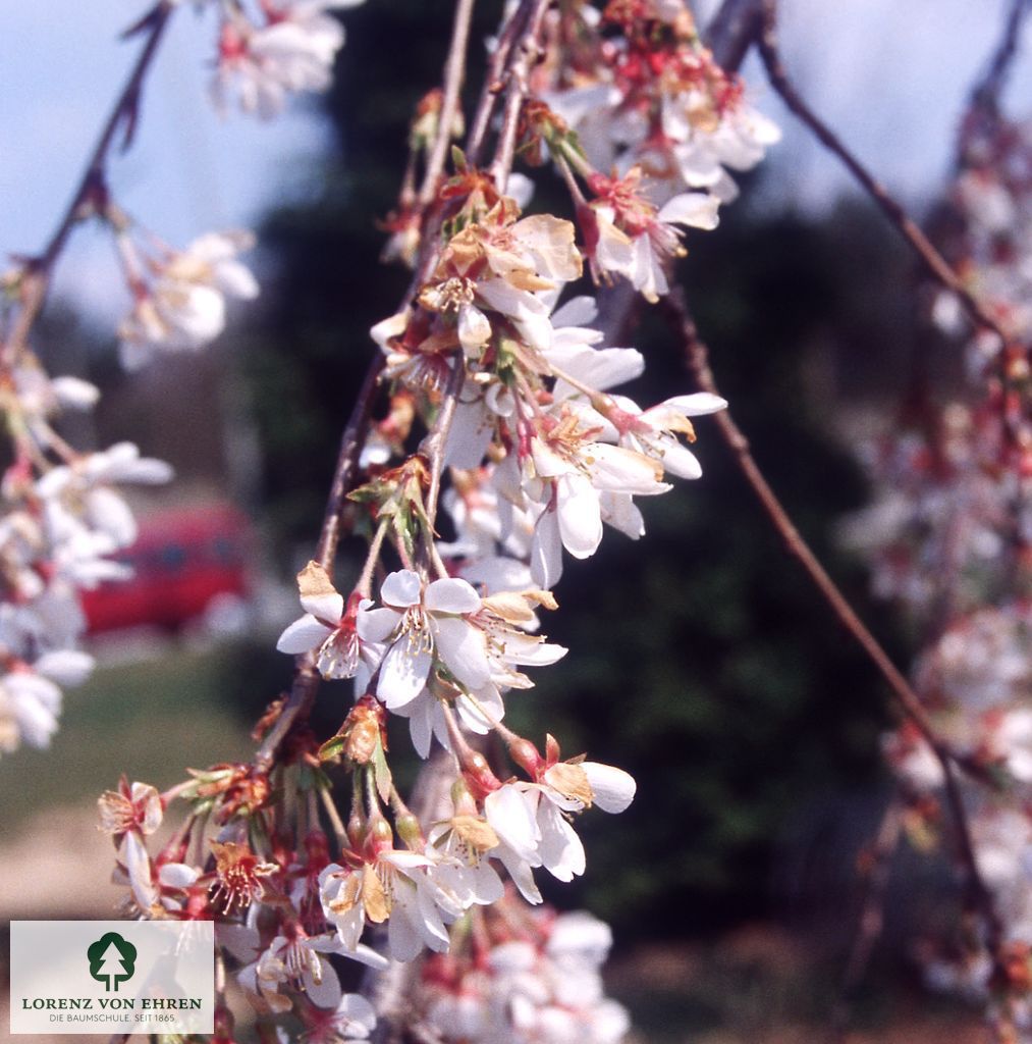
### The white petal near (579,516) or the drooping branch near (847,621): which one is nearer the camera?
white petal

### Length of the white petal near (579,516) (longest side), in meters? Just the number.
0.012

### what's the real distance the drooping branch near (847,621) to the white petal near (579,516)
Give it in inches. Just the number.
4.9

